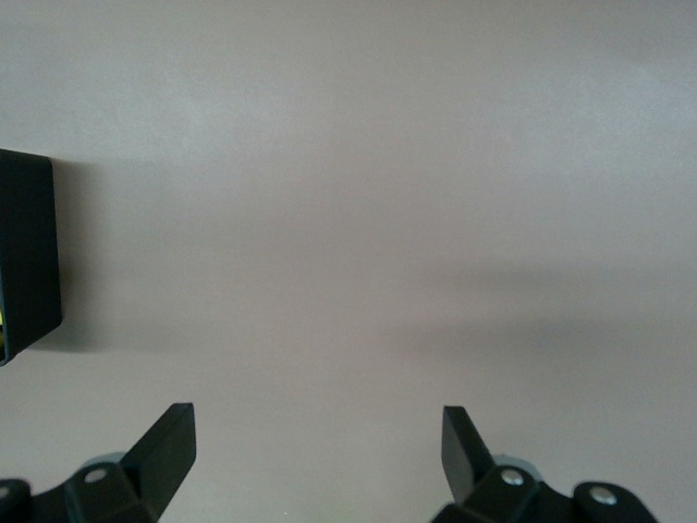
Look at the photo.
Q: Of the spot at pixel <616, 390> and the box, which sits deeper in the scene? Format: JSON
A: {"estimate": "spot at pixel <616, 390>"}
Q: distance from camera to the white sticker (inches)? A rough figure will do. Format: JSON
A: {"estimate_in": null}
